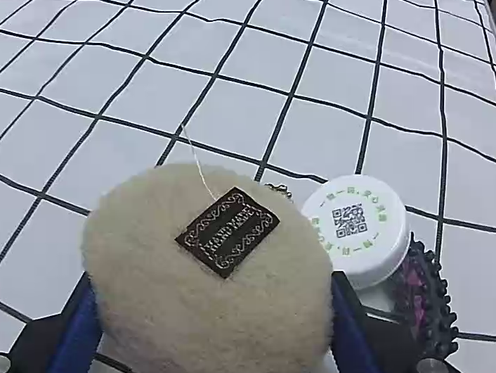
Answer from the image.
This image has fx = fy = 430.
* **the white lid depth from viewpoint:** 13.5 centimeters
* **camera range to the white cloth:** 24.3 centimeters
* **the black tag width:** 1.6 centimeters
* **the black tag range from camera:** 10.7 centimeters
